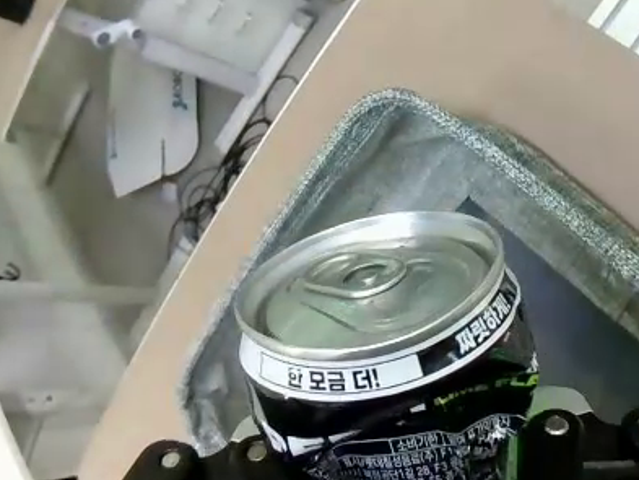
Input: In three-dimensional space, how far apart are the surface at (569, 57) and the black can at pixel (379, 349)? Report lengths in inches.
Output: 10.0 in.
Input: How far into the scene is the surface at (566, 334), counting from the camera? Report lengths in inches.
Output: 10.8 in.
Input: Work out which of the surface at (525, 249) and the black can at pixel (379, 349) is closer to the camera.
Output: The black can at pixel (379, 349).
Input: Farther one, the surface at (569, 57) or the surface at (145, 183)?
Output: The surface at (145, 183).
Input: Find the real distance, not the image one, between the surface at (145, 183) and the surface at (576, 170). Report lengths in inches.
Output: 65.7 in.
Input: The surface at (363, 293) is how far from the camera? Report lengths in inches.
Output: 4.5 in.
